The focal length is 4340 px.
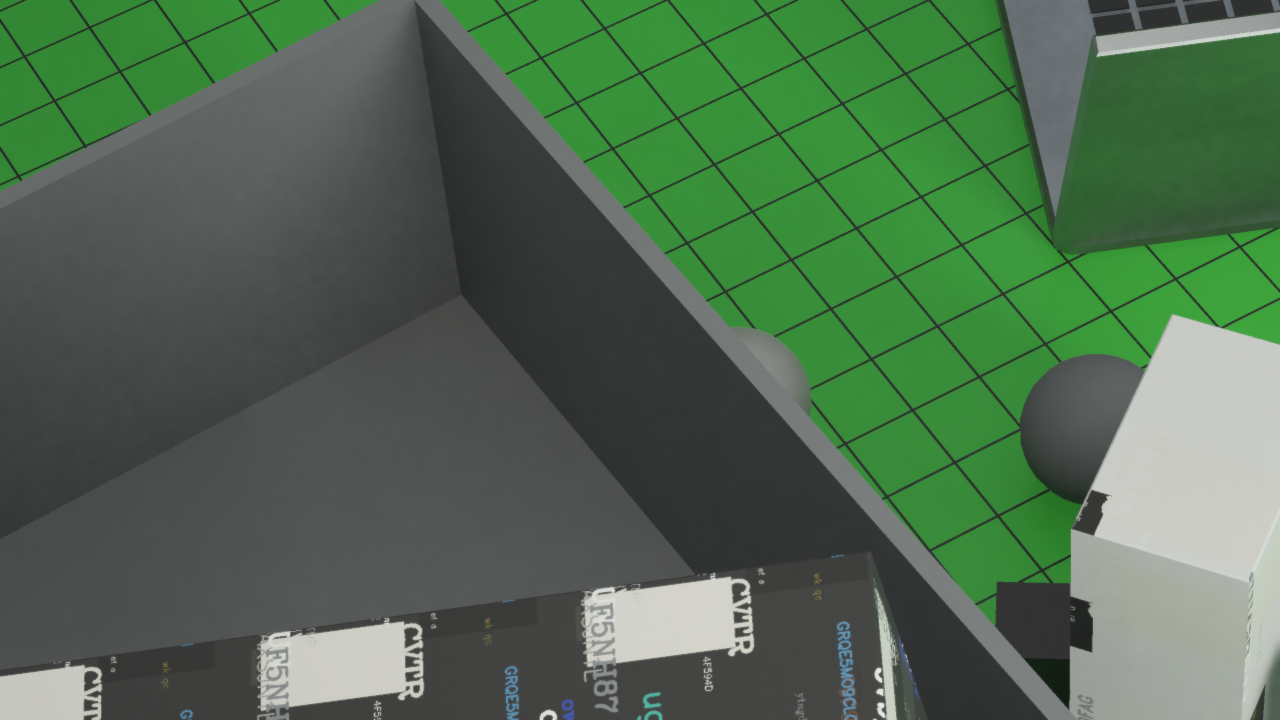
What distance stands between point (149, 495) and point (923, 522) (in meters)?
0.296

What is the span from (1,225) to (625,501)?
10.39 inches

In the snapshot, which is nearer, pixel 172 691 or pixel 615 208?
pixel 172 691

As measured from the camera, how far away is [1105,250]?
1.707 m

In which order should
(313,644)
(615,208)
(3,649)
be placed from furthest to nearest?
(3,649), (615,208), (313,644)

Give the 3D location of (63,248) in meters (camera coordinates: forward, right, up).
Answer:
(1.568, -0.208, 0.040)

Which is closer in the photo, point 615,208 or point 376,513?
point 615,208

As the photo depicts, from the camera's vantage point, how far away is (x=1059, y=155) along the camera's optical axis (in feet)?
5.666

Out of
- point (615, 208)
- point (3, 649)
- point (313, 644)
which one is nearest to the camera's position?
point (313, 644)

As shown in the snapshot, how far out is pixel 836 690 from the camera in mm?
1215

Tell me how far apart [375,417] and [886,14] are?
289 mm

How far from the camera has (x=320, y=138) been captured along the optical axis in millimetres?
1607

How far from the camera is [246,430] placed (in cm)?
167.9

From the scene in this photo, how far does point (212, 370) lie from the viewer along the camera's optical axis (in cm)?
166.0

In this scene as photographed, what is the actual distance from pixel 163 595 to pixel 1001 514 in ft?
1.037

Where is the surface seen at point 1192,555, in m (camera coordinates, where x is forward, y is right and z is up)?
(1.401, 0.178, -0.063)

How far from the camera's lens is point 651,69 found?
5.869ft

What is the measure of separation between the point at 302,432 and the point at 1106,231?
321 millimetres

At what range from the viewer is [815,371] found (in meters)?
1.681

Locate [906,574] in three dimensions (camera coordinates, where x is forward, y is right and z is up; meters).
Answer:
(1.417, 0.087, -0.070)

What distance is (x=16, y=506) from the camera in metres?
1.647

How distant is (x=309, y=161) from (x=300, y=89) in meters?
0.038
